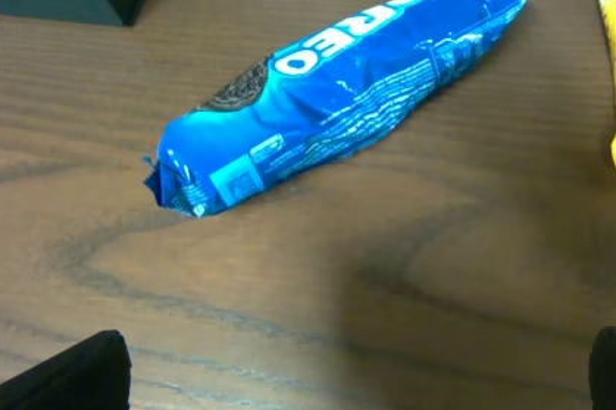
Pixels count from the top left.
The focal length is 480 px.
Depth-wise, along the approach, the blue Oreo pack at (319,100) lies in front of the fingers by 11.9 cm.
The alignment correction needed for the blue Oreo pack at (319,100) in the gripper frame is 1.4 cm left and 2.5 cm up.
